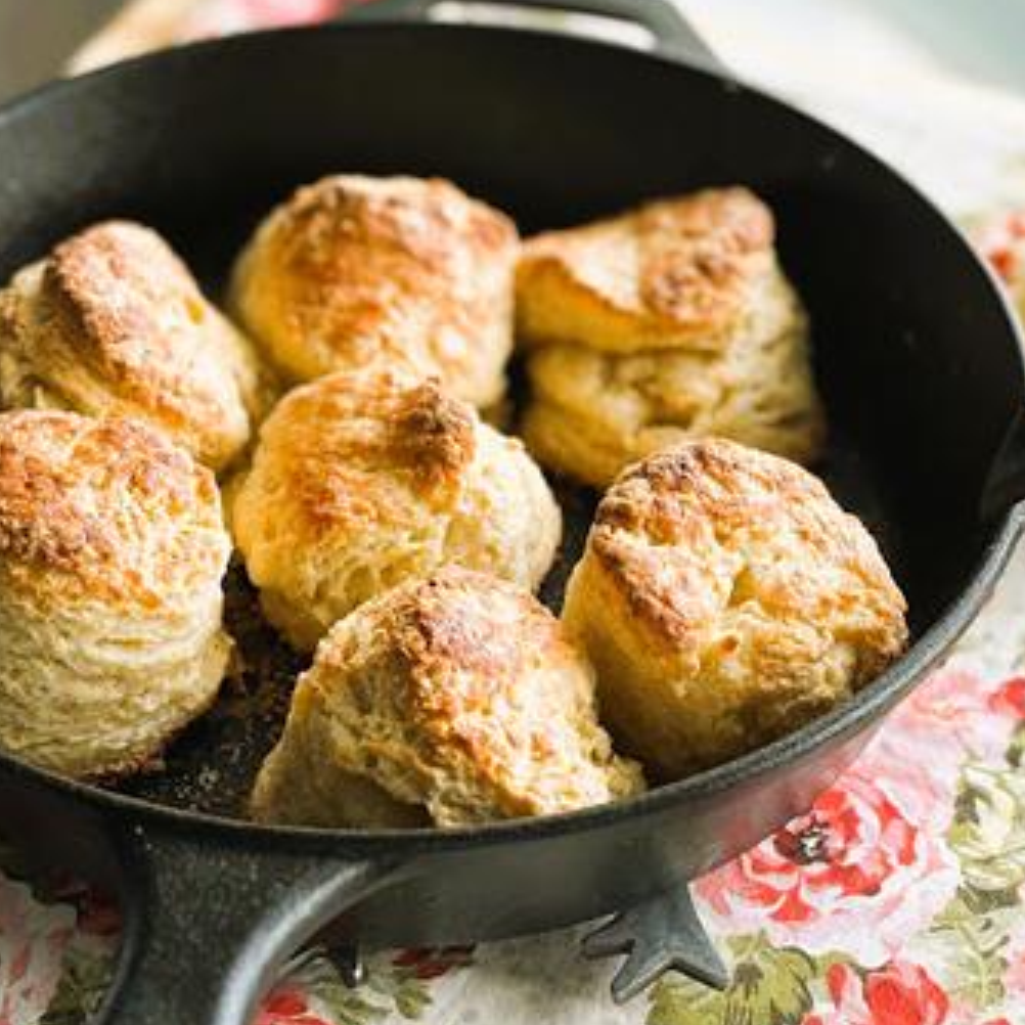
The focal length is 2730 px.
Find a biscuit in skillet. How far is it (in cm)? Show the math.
Location: (443, 716)
Edges: (271, 753), (590, 695)
Apparent size = sqrt((590 - 271)**2 + (753 - 695)**2) = 324 px
Real size ~ 6.2 cm
Distance from the camera = focal length * real size / apparent size = 2730 * 6.2 / 324 = 52.2 cm
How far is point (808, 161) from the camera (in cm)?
69.1
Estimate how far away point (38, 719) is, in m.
0.537
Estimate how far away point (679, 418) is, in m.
0.636
